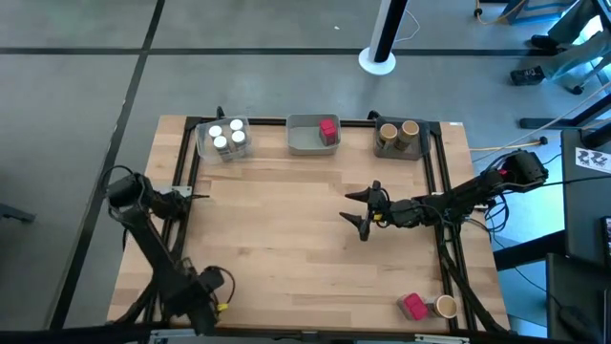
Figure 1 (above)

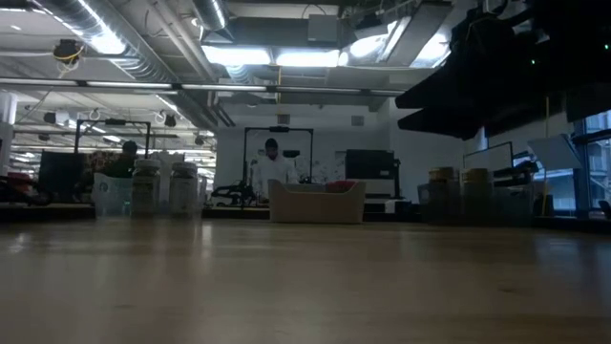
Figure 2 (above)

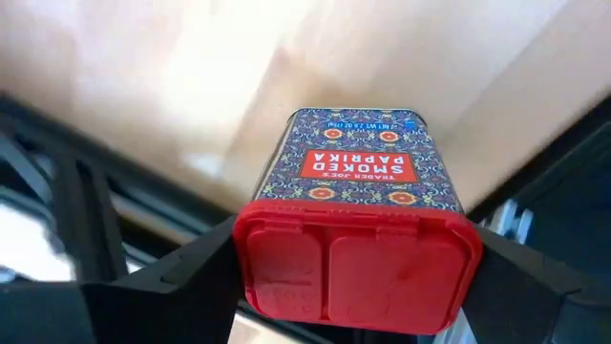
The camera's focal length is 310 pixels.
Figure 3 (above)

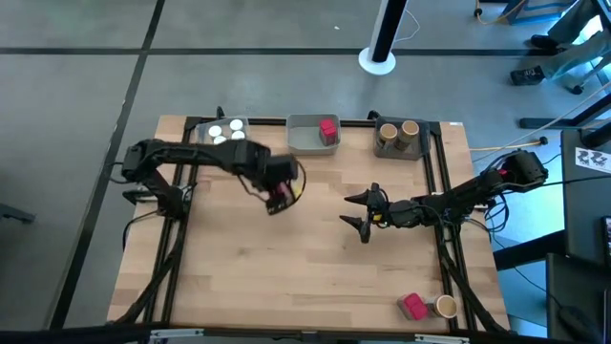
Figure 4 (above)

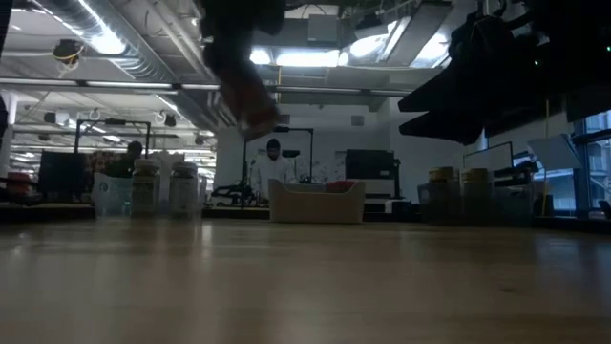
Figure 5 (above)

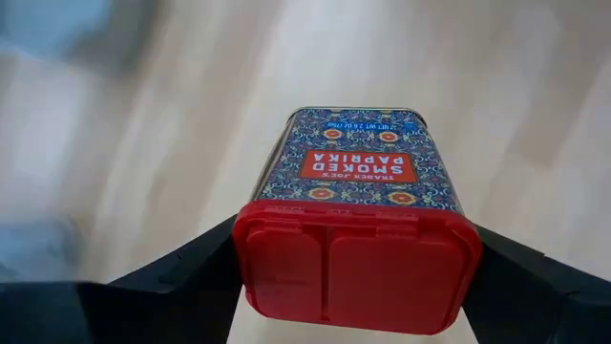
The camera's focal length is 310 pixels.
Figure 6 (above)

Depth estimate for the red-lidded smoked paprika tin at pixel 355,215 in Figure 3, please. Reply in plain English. I'd estimate 8.0 centimetres.
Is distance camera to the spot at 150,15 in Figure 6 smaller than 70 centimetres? yes
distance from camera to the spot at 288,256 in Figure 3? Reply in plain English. It's about 8.7 centimetres away.
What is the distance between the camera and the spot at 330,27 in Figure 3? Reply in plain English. Maybe 14.4 centimetres.
